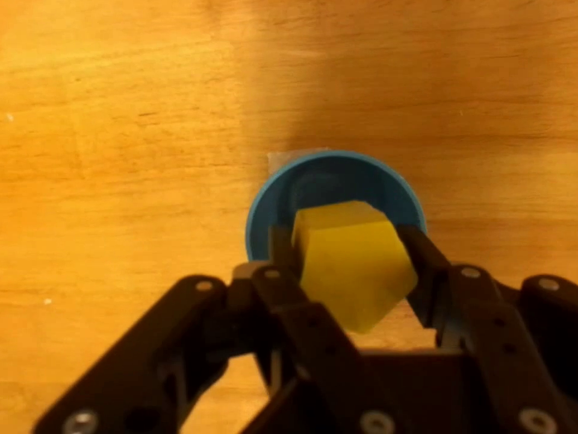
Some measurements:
1. What's the depth of the yellow block at (355, 270) in this frame, in millimeters? Format: JSON
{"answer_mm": 143}
2. Tell me how far into the scene the spot at pixel (498, 253) sits, measured from the camera. Use millimeters. Format: JSON
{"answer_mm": 278}
3. Say which is nearer to the lens: the spot at pixel (484, 99) or the spot at pixel (315, 244). Format: JSON
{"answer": "spot at pixel (315, 244)"}
4. Depth to the spot at pixel (518, 294), please. Use millimeters. Format: JSON
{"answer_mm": 128}
